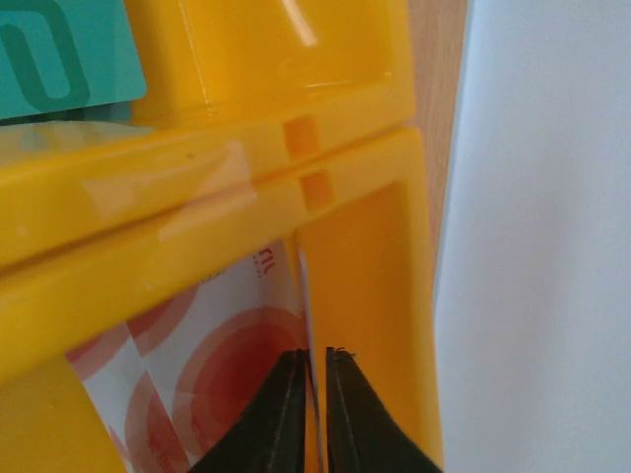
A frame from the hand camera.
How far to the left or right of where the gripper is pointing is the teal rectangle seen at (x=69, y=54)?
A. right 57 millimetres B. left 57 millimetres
B
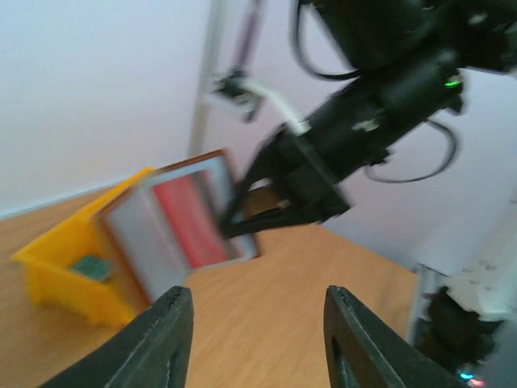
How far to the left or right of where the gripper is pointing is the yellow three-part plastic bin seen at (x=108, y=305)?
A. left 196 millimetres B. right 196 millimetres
A
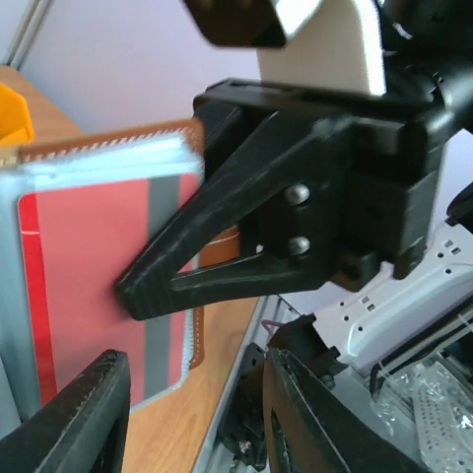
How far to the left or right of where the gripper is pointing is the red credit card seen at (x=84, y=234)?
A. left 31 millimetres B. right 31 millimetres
A
